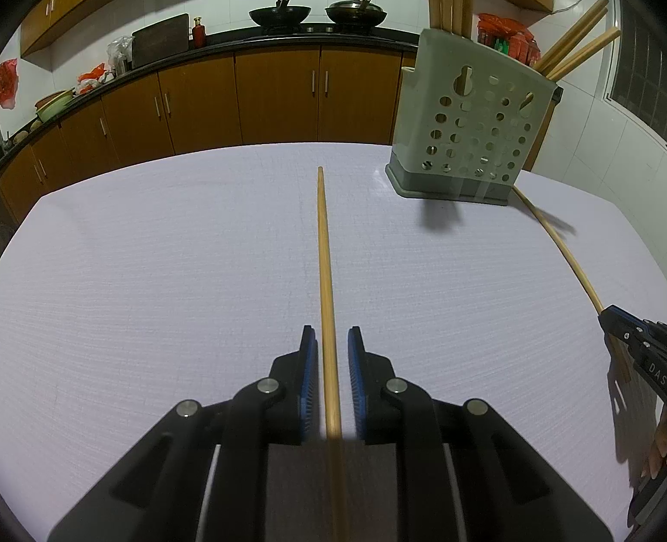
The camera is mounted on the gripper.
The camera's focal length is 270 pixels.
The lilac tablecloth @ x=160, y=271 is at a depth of 153 mm.
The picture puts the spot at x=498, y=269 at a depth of 172 mm.
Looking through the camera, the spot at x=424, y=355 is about 129 mm away.
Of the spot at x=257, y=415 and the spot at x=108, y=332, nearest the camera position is the spot at x=257, y=415.
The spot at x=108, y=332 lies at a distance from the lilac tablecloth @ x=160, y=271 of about 57 mm.
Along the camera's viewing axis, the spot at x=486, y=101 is 148 mm out.
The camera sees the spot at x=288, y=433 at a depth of 66 mm.
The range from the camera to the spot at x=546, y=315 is 147 mm.
